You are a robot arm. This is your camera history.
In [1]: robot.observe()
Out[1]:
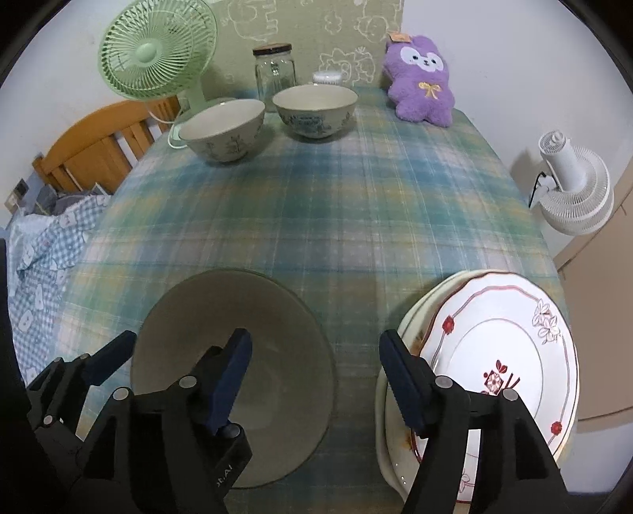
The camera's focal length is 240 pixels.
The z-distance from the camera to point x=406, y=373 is 7.8 centimetres.
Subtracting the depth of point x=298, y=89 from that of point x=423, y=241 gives -7.9 centimetres.
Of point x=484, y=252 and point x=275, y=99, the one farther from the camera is point x=275, y=99.
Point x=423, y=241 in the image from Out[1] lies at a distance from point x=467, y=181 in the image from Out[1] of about 15.2 centimetres.
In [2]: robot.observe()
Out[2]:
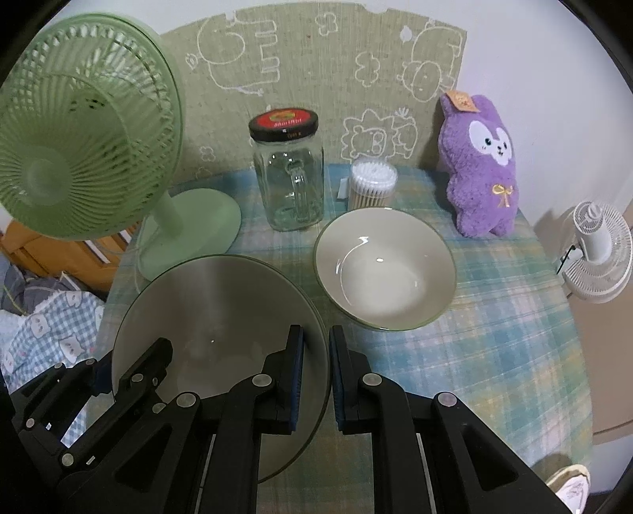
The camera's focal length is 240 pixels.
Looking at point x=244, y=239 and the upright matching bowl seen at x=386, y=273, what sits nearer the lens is the upright matching bowl seen at x=386, y=273.
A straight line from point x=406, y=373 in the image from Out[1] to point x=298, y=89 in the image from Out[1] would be 40.7 centimetres long.
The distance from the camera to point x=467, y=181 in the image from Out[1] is 28.2 centimetres.
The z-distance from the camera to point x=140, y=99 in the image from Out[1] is 26.1 centimetres.
